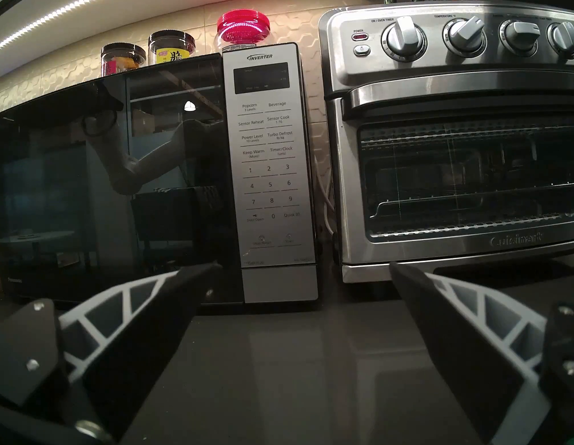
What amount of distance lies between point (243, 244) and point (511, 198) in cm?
31.0

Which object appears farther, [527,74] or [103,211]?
[103,211]

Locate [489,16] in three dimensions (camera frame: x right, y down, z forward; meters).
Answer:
(0.233, -0.234, 0.247)

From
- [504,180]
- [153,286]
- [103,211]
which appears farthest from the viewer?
[103,211]

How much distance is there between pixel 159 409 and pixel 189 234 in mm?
184

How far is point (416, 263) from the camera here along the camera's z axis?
0.294 m

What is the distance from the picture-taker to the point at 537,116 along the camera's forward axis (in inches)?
10.21

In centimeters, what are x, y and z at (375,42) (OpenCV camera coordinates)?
(9.7, -19.6, 27.2)

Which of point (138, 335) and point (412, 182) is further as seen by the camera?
point (412, 182)

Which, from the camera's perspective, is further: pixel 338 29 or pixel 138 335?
pixel 338 29

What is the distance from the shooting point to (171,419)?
178 millimetres

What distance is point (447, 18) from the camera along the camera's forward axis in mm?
257

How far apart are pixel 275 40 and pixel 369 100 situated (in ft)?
1.794

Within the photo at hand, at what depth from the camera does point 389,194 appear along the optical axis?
29.8cm

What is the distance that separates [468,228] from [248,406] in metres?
0.273

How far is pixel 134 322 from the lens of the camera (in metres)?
0.069

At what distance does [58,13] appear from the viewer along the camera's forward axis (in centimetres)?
55.1

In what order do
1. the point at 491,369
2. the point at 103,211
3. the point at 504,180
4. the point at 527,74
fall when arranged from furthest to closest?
the point at 103,211
the point at 504,180
the point at 527,74
the point at 491,369

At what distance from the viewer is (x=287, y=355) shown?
0.248 metres

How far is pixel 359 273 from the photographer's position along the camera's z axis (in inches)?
12.06

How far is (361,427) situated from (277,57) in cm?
33.8

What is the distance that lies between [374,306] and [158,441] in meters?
0.245

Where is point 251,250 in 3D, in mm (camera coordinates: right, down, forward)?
(-40, 32, 318)
